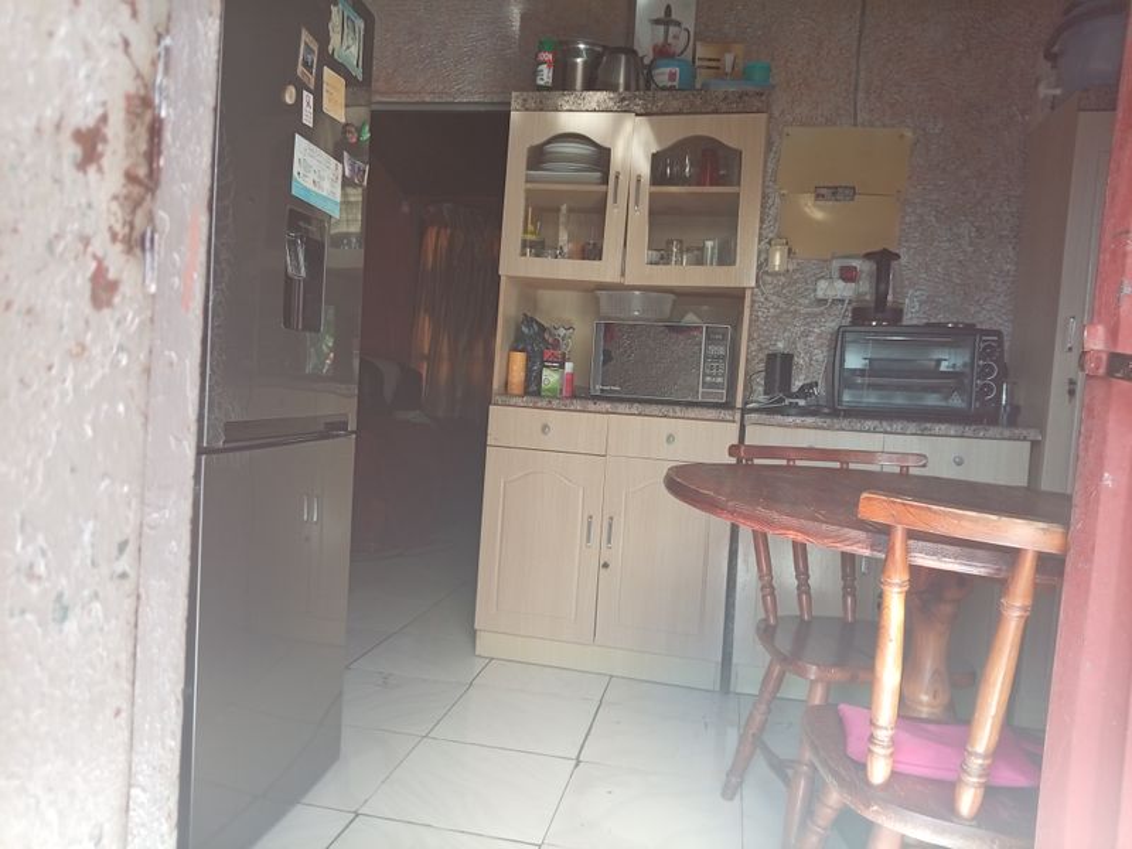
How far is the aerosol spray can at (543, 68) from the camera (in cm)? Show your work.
Edges: (546, 39), (543, 90)
Physical size ≈ 17.3 cm
Apparent size = √((546 − 543)² + (90 − 39)²) = 51 px
Focal length ≈ 820 px
Distance = focal length × physical size ÷ apparent size = 820 × 17.3 ÷ 51 = 278.2 cm
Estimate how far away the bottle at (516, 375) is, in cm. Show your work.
Edges: (517, 349), (515, 396)
Physical size ≈ 16.2 cm
Apparent size = √((517 − 515)² + (396 − 349)²) = 47 px
Distance = focal length × physical size ÷ apparent size = 820 × 16.2 ÷ 47 = 282.6 cm
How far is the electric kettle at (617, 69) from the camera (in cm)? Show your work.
Edges: (596, 70), (644, 70)
Physical size ≈ 16.0 cm
Apparent size = 644 − 596 = 48 px
Distance = focal length × physical size ÷ apparent size = 820 × 16.0 ÷ 48 = 273.3 cm
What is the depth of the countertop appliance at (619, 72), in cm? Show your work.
Edges: (596, 70), (644, 70)
Physical size ≈ 16.0 cm
Apparent size = 644 − 596 = 48 px
Distance = focal length × physical size ÷ apparent size = 820 × 16.0 ÷ 48 = 273.3 cm
